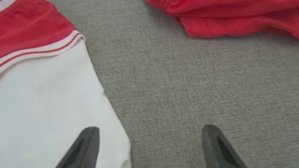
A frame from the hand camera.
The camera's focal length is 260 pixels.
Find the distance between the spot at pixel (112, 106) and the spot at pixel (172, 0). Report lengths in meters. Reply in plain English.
0.091 m
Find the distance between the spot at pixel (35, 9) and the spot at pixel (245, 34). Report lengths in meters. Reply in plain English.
0.169 m
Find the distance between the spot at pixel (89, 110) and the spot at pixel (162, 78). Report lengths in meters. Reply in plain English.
0.054 m
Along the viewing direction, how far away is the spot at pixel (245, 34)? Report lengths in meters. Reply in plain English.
It's 0.200 m away.
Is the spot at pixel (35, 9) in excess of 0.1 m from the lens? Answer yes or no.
yes
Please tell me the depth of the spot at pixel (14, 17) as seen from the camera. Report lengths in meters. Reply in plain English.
Maybe 0.223 m.
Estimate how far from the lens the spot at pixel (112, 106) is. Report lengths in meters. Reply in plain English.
Looks like 0.169 m.
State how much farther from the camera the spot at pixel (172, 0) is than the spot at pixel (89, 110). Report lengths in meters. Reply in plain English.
About 0.034 m further away.
